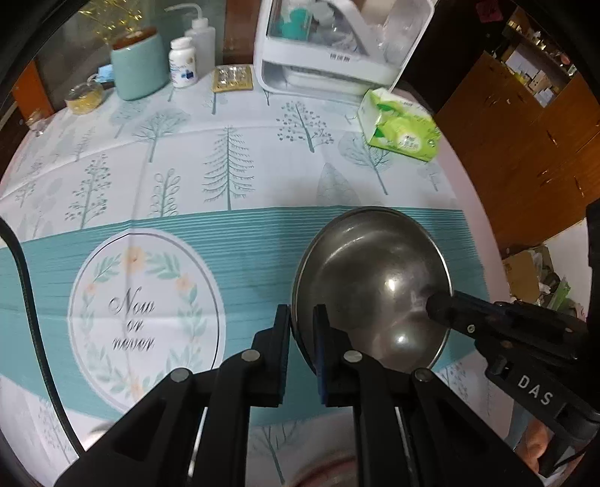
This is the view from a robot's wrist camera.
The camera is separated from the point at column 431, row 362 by 12 cm.
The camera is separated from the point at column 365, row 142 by 33 cm.
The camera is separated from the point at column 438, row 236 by 30 cm.
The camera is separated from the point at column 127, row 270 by 20 cm.
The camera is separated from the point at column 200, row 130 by 28 cm.
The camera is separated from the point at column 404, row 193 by 31 cm.
